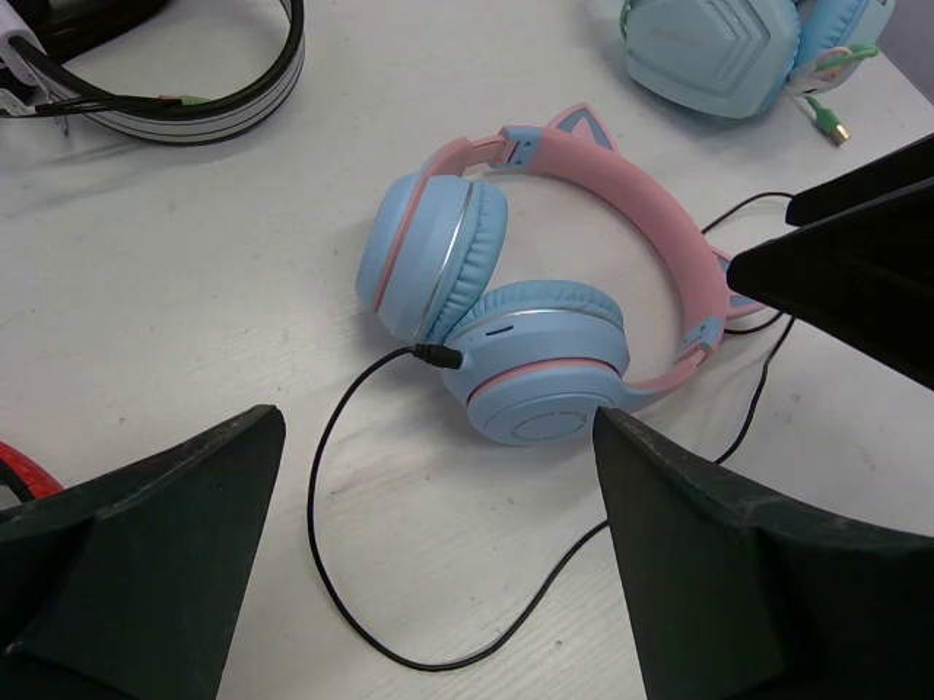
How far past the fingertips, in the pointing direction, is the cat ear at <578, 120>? 0.26 metres ahead.
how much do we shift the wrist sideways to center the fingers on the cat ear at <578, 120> Something like 0.08 metres to the right.
